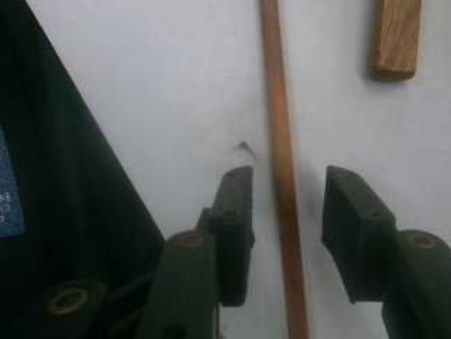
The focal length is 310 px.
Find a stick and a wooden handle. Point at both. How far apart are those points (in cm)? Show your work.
Stick: pixel (292, 233), depth ≈ 11.9 cm
Wooden handle: pixel (398, 16), depth ≈ 10.5 cm
Difference in the image plane ≈ 8.5 cm
Depth difference = 11.9 - 10.5 = 1.4 cm
Total distance = √(difference in the image plane² + depth difference²) = √(8.5² + 1.4²) = 8.6 cm
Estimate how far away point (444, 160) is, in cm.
11.9
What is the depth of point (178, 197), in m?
0.120
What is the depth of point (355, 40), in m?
0.116
